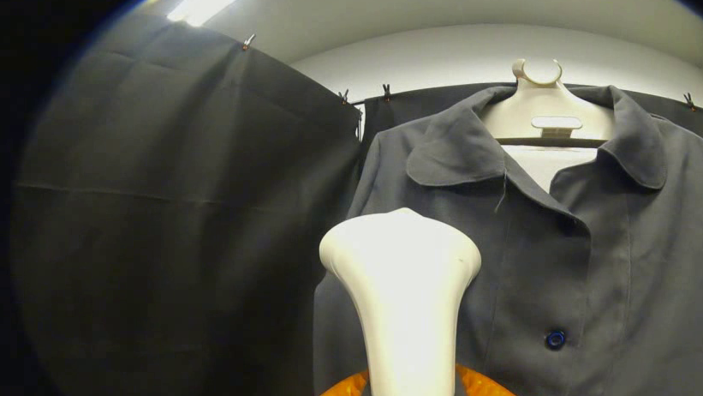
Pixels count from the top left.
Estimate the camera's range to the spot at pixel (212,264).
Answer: Roughly 0.580m.
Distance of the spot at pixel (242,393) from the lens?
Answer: The camera is 0.509m from the spot at pixel (242,393).
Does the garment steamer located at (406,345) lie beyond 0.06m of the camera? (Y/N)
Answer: Y
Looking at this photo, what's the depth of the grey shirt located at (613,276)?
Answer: I'd estimate 0.127m.
